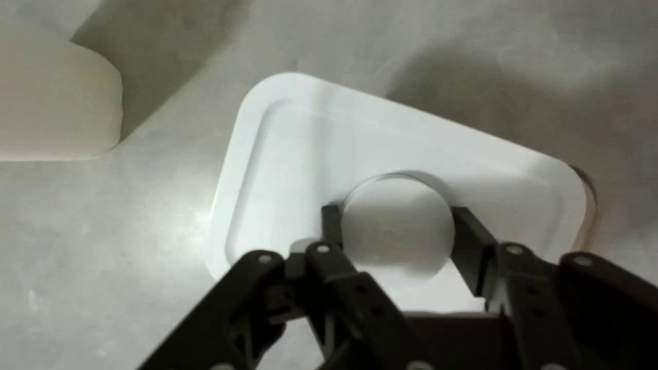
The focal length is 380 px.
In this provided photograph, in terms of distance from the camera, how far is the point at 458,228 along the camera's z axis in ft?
0.52

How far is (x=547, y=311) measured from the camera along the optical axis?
0.09 m

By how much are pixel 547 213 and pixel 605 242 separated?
212 mm

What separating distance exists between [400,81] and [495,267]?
0.24m

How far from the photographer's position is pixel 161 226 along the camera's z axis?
1.188 feet

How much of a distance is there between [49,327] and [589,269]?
1.523 feet

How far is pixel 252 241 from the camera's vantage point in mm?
187

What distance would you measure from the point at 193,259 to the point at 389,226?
26.1 cm

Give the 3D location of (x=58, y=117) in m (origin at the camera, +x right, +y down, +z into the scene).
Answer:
(-0.200, -0.051, 0.278)

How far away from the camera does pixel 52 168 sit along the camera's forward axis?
367 millimetres

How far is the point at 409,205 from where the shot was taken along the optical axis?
0.526 ft

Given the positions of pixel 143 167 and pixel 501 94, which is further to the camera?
pixel 143 167

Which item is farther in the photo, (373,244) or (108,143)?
(108,143)

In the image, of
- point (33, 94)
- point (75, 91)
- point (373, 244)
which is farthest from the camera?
point (75, 91)

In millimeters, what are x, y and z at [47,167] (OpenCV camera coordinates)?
(-275, -19, 367)

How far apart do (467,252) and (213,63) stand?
11.36 inches

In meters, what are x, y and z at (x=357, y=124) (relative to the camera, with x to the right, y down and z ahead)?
(0.012, -0.028, 0.167)

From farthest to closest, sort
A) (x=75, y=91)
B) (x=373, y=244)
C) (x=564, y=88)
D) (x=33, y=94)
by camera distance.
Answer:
(x=564, y=88), (x=75, y=91), (x=33, y=94), (x=373, y=244)

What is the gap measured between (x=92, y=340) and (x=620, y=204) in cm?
50.9

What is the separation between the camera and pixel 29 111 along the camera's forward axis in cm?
25.3

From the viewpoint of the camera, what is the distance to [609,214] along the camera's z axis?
12.79 inches

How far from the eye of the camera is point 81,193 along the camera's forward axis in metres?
0.37

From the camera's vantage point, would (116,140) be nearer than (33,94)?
No
